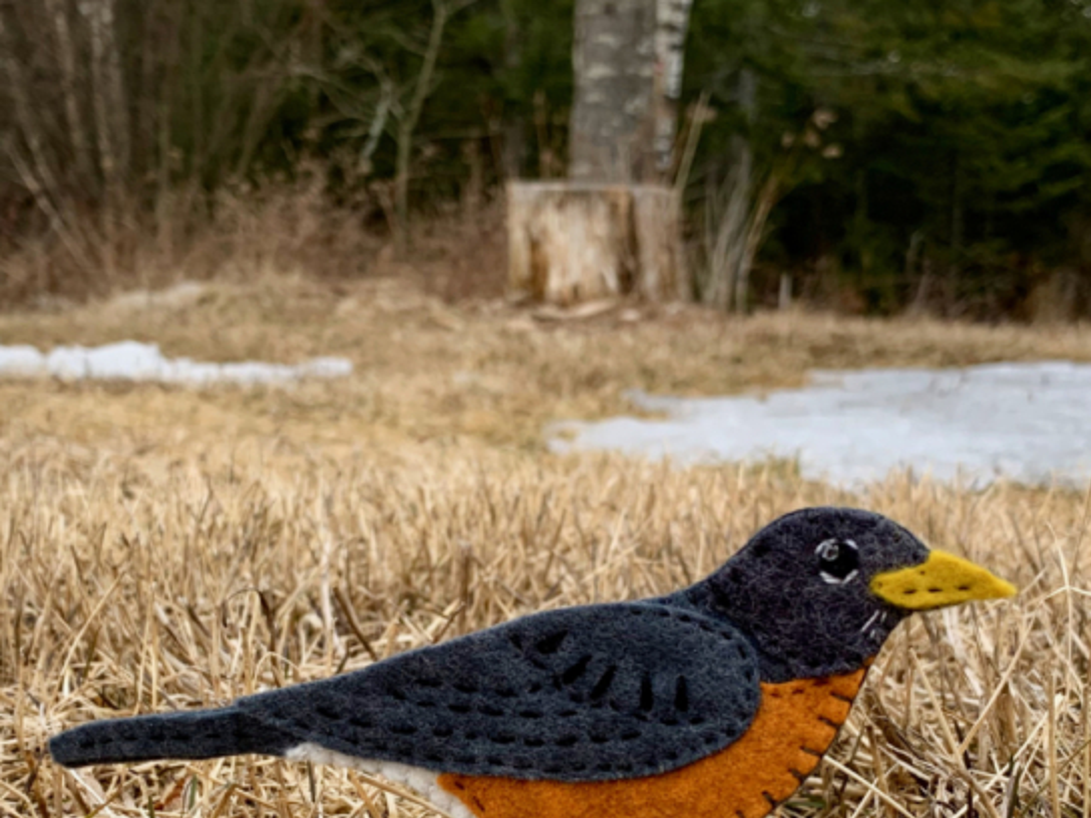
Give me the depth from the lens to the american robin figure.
0.306 metres.
